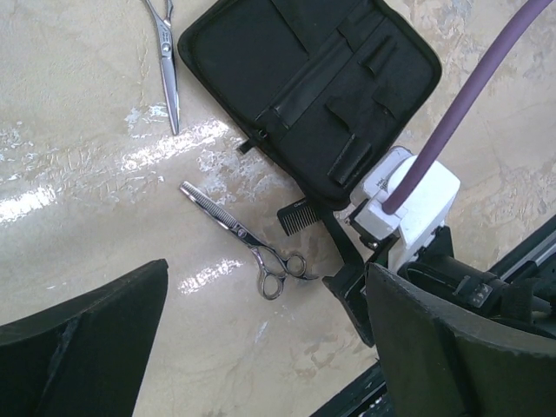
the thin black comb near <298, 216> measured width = 0.038 meters.
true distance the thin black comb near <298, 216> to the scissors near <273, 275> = 0.064 meters.
